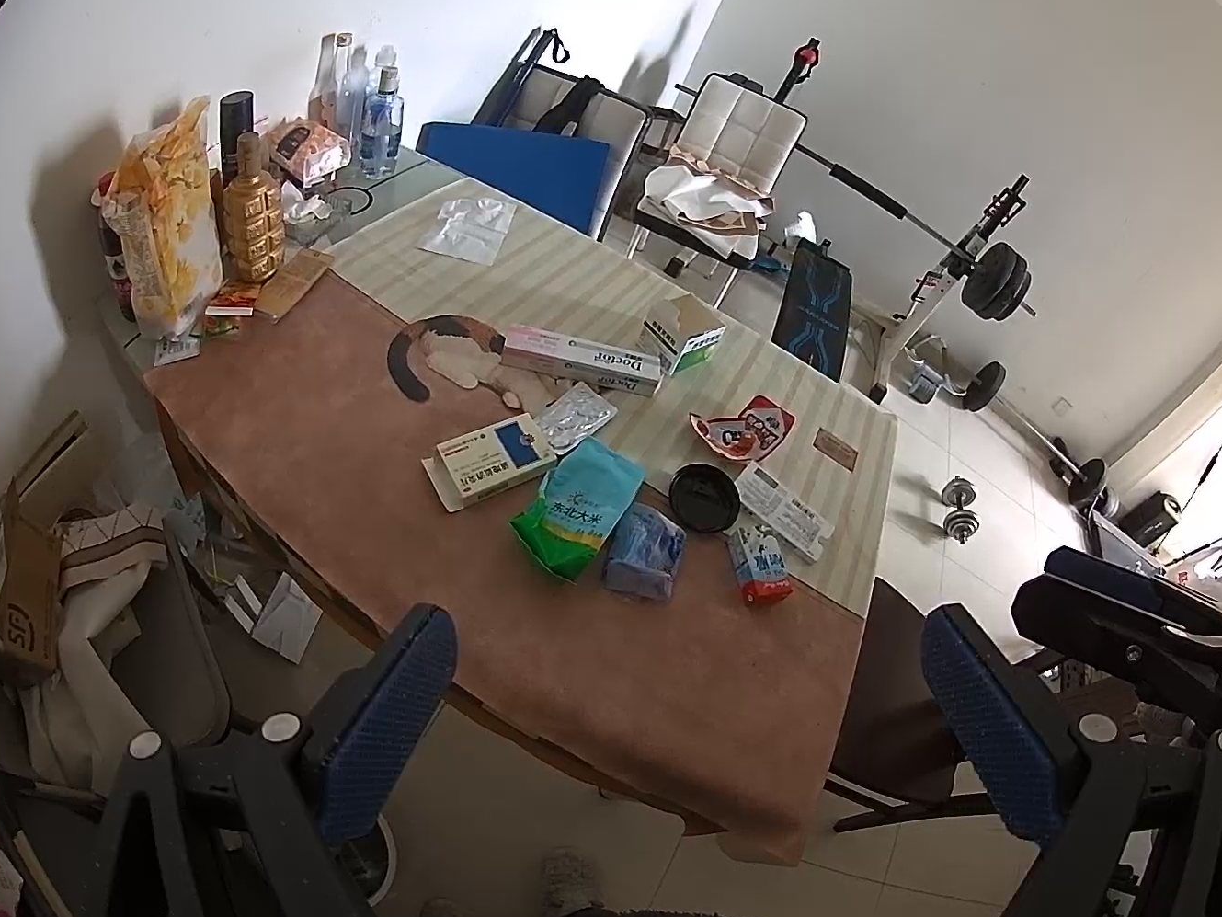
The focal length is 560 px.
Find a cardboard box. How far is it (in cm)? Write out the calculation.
Location: (545, 352)
Endpoints: (505, 343), (661, 379)
Apparent size = √((661 − 505)² + (379 − 343)²) = 160 px
True size ≈ 21.3 cm
Distance from the camera = focal length × true size / apparent size = 560 × 21.3 / 160 = 74.5 cm
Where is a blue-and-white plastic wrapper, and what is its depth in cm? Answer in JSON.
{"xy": [643, 559], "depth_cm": 58.5}
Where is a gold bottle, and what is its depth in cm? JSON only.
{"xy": [249, 202], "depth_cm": 51.2}
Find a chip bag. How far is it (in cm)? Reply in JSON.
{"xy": [587, 493], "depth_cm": 59.3}
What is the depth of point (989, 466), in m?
2.598
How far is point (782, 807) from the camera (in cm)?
48.4
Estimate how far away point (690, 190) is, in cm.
178.9
